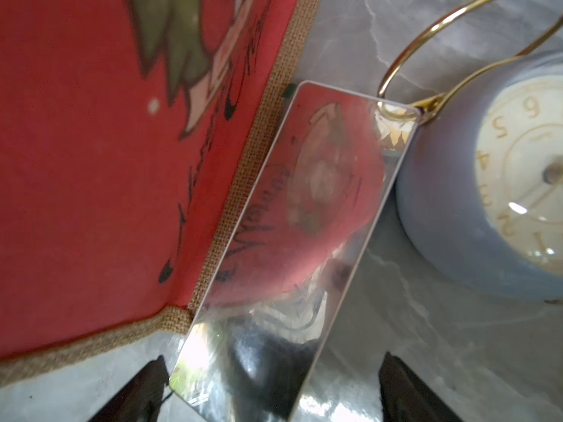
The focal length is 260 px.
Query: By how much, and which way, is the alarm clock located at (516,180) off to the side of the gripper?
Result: From here, 9.0 cm to the right.
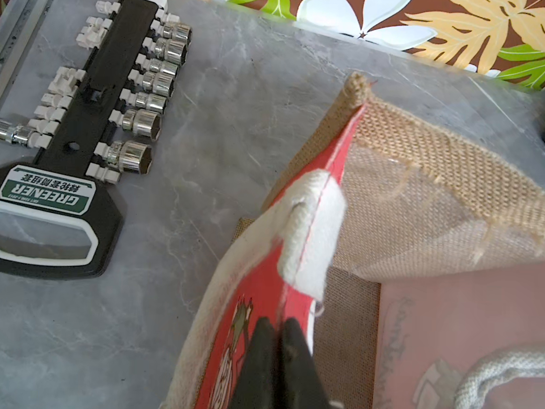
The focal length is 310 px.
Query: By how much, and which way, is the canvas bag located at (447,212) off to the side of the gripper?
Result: From here, 9.3 cm to the right.
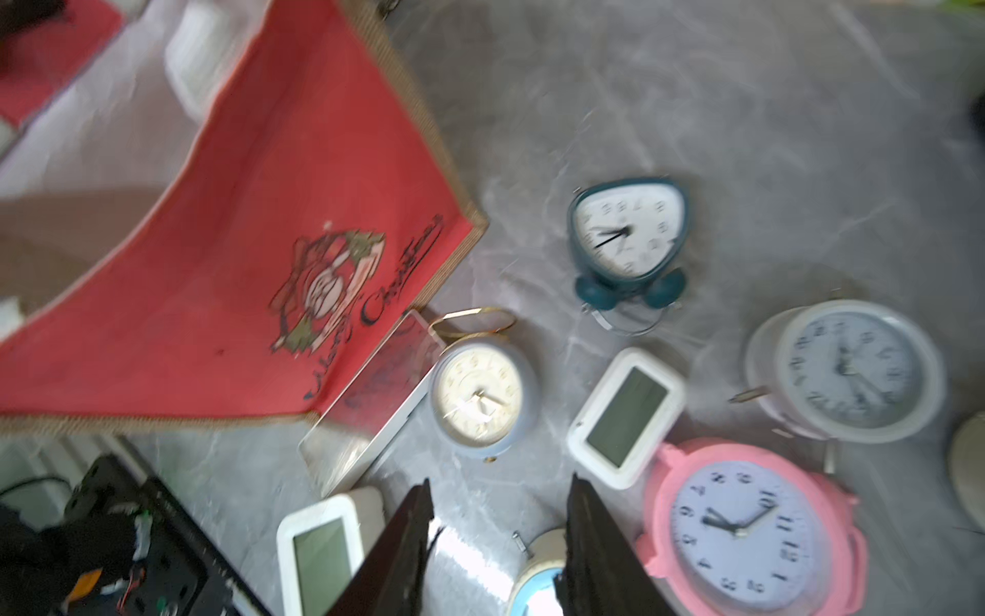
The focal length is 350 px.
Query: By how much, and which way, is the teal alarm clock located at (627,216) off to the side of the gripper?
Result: From here, 10.5 cm to the right.
